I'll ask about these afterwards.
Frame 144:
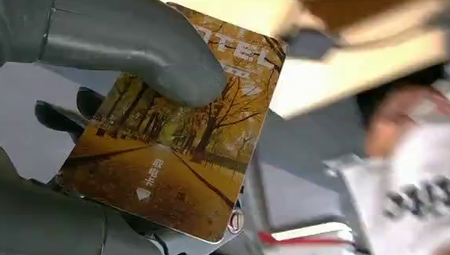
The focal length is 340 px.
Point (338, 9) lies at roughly nine inches from the camera.
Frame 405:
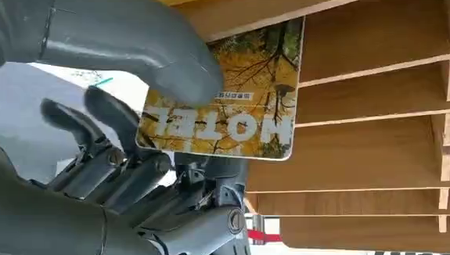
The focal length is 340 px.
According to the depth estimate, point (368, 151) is seven inches from the camera.
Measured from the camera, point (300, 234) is nine inches away.
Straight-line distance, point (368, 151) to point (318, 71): three inches.
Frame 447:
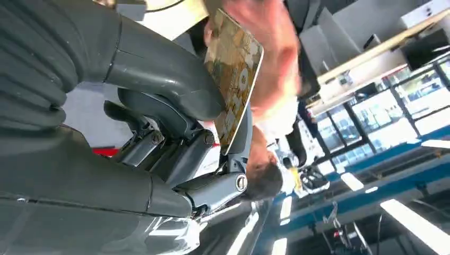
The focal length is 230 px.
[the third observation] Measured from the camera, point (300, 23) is forty-six inches away.
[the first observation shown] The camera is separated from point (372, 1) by nine inches.
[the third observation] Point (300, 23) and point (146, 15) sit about thirty-five inches from each other.
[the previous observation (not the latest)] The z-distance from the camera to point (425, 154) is seven inches.
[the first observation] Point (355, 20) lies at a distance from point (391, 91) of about twenty-four inches.
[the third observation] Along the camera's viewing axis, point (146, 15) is twenty-two inches out.
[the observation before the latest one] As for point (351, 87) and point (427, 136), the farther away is point (427, 136).
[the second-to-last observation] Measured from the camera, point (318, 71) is five inches away.
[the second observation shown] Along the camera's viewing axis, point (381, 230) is eight inches out.
